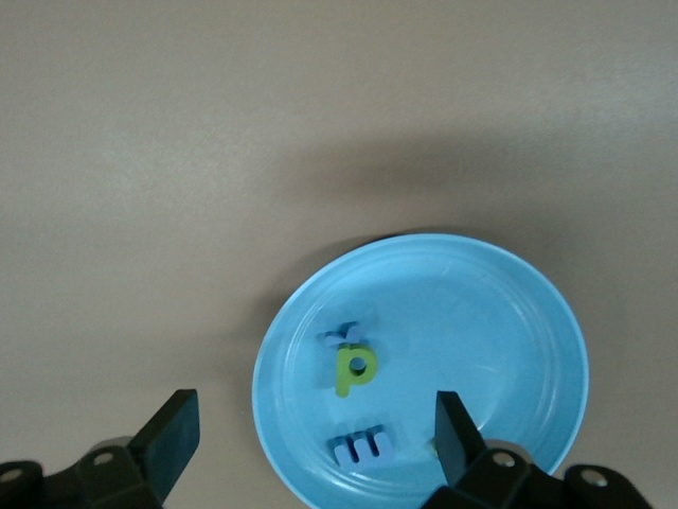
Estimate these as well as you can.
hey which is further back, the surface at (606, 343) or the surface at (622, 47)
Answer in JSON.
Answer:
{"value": "surface at (606, 343)"}
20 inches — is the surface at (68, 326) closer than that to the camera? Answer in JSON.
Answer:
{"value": true}
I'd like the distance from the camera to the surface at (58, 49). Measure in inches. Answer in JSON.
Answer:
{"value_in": 8.7}
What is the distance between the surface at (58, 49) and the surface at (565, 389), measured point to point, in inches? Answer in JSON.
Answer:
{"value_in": 13.9}
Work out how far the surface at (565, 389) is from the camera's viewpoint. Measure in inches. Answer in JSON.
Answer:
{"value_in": 9.9}
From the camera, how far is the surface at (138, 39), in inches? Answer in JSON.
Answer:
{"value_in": 8.7}
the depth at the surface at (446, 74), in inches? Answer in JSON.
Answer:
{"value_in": 9.0}
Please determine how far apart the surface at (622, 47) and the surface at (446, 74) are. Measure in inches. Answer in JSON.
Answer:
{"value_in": 3.9}
